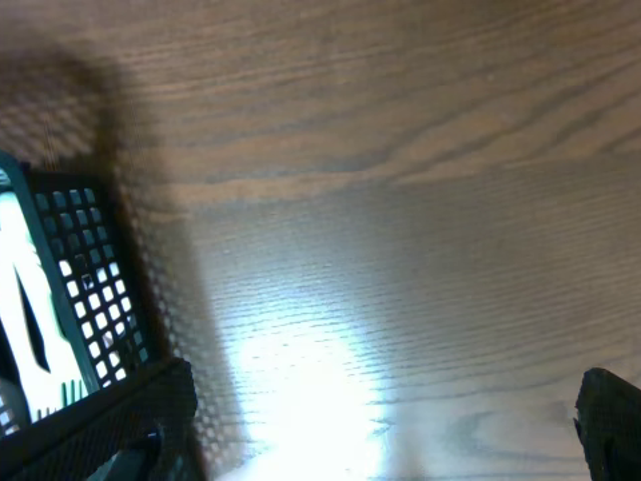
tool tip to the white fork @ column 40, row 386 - 33 cm
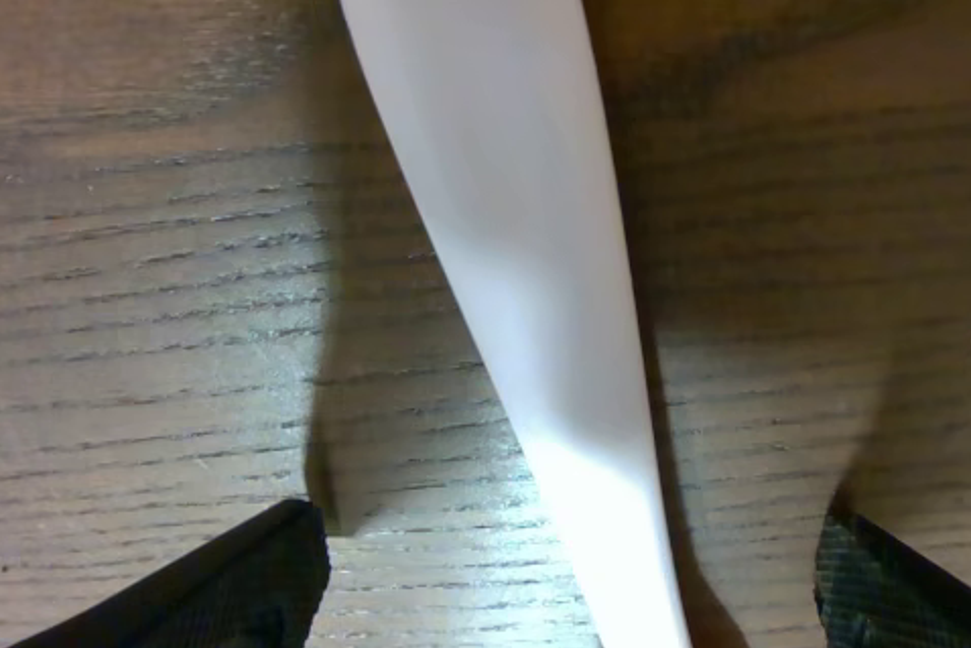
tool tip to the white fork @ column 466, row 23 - 7 cm
